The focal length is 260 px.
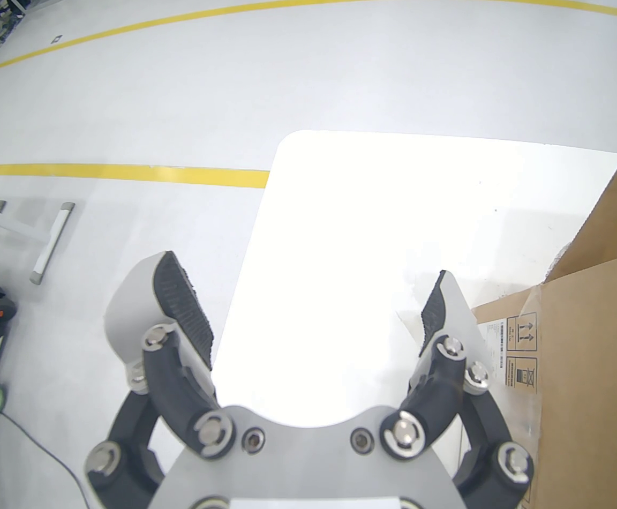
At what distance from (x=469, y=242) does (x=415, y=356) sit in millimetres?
191

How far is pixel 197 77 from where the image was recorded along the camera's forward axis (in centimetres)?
158.8

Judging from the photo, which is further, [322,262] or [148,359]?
[322,262]

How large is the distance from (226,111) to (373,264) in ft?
4.741

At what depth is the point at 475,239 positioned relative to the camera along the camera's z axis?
38.5cm

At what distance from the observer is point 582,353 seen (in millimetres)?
146

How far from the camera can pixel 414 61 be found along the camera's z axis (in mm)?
1347

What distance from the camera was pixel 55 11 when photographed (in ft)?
8.162

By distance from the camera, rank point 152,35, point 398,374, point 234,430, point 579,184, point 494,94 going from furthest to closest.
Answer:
point 152,35 → point 494,94 → point 579,184 → point 398,374 → point 234,430

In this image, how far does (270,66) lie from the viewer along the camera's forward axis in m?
1.506

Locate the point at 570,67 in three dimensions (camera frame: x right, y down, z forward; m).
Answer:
(1.370, -0.985, 1.190)

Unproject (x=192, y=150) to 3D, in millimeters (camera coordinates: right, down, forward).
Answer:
(-629, -565, 1385)

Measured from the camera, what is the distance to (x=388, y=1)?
155.3 centimetres

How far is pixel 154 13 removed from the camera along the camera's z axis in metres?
1.977

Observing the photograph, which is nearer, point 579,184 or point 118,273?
point 579,184

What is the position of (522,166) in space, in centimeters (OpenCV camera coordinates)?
(35.7, -14.8, 41.0)

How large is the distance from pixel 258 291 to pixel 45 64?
3302 mm

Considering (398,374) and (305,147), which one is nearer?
(398,374)

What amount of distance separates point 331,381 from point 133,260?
123.7 cm

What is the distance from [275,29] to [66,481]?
2.624m

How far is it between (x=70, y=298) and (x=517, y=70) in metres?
2.528

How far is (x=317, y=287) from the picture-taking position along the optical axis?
404 mm

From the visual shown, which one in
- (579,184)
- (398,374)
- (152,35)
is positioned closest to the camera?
(398,374)
